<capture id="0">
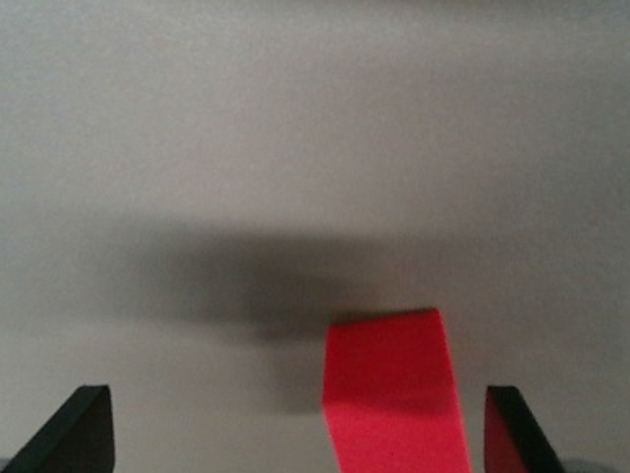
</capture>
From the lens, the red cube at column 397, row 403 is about 0.159 meters away.
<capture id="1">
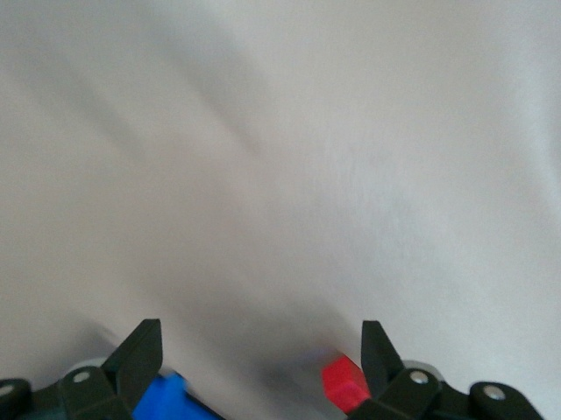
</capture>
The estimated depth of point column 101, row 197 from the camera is 0.291 meters.
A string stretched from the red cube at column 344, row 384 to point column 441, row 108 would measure 0.276 meters.
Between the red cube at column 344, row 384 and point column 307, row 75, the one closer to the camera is point column 307, row 75.
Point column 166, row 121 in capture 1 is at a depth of 0.268 meters.
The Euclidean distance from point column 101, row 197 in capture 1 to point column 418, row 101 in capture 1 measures 0.276 meters.
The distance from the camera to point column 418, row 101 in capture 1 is 0.268 meters.
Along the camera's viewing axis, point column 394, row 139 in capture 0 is 0.166 meters out.
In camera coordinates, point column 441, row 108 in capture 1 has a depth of 0.271 meters.
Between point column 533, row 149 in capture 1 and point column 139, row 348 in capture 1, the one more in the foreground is point column 139, row 348 in capture 1.
